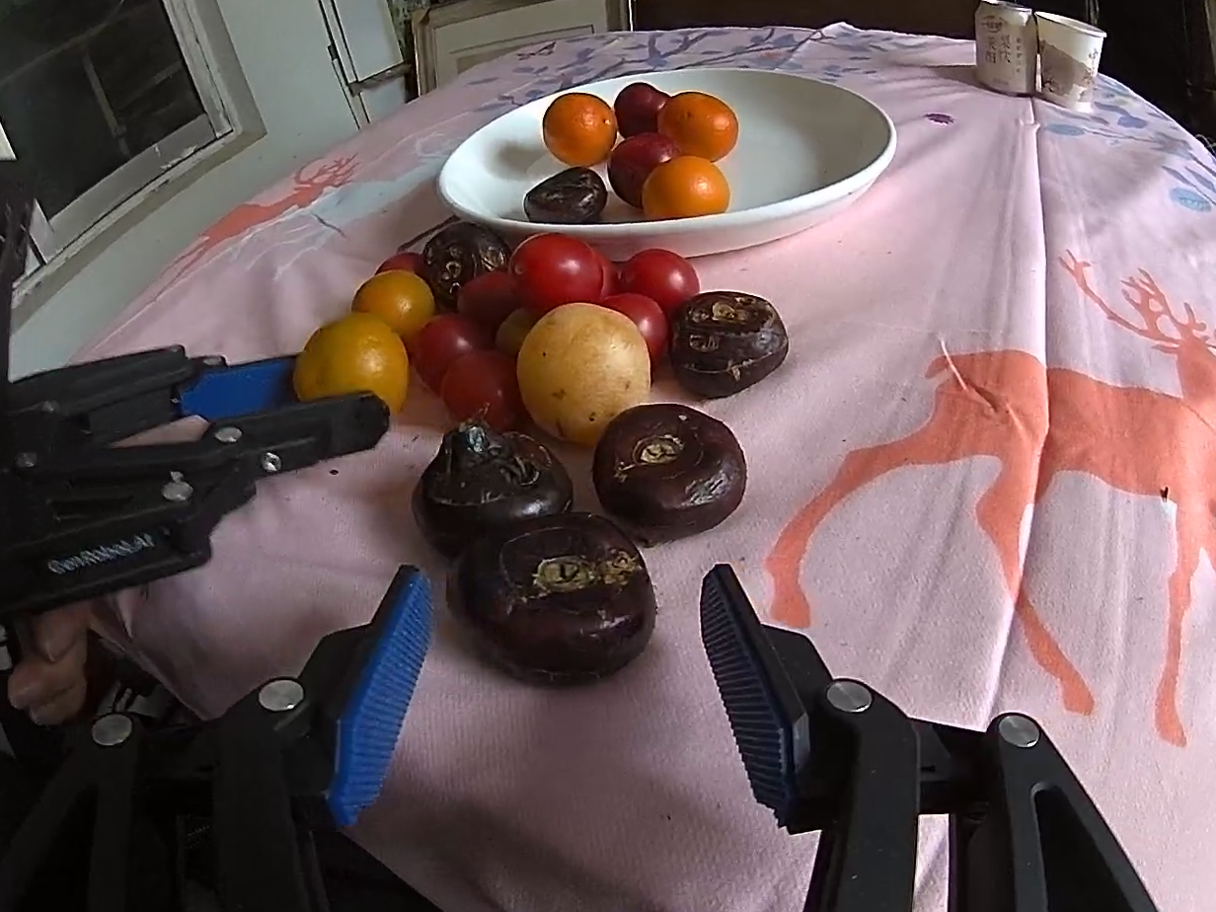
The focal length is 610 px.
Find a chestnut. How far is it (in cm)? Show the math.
Location: (665, 462)
Opposite edges: (593, 481), (744, 458)
Size in the image = √((744 - 593)² + (481 - 458)²) = 153 px
Real size ≈ 4.1 cm
Depth = focal length × real size / size in the image = 610 × 4.1 / 153 = 16.3 cm
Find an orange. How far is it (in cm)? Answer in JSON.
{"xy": [693, 119], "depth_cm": 30.0}
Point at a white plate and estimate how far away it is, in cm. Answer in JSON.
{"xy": [813, 141], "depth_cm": 31.6}
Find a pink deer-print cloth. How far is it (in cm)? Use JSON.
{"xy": [1049, 444], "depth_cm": 14.6}
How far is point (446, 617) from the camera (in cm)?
14.5
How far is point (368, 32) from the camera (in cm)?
137.0
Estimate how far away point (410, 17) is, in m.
1.430
